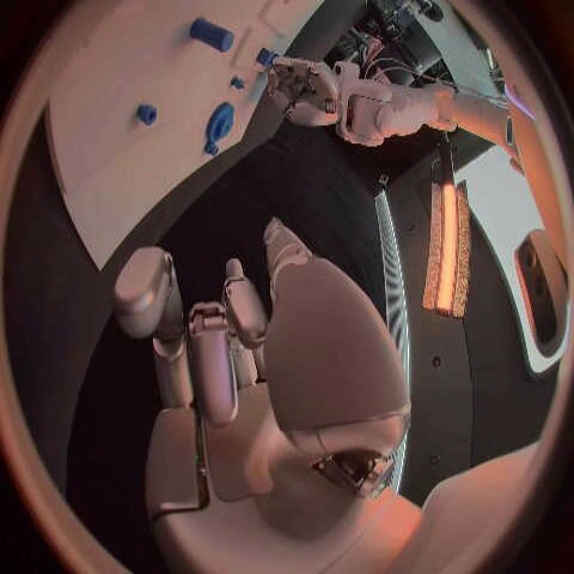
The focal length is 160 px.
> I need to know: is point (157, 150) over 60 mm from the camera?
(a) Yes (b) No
a
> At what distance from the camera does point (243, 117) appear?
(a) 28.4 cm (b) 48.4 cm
a
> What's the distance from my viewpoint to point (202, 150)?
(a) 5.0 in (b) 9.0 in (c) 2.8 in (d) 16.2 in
b
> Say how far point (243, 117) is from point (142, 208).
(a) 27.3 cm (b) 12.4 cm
a
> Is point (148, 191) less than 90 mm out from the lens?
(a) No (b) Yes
a
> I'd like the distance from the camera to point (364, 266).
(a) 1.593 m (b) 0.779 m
a
